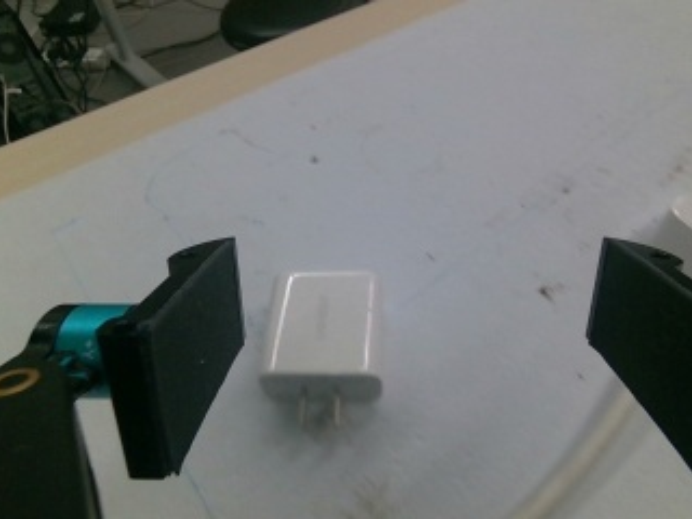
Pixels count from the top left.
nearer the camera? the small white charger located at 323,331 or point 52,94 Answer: It looks like the small white charger located at 323,331 is nearer.
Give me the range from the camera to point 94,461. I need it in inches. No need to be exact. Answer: 7 inches.
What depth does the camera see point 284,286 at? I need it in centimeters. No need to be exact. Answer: About 20 centimeters.
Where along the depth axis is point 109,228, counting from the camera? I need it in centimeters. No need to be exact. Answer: It's about 26 centimeters away.
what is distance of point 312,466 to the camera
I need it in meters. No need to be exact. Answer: 0.18 meters.
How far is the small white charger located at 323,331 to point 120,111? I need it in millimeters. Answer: Estimated: 273 millimeters.
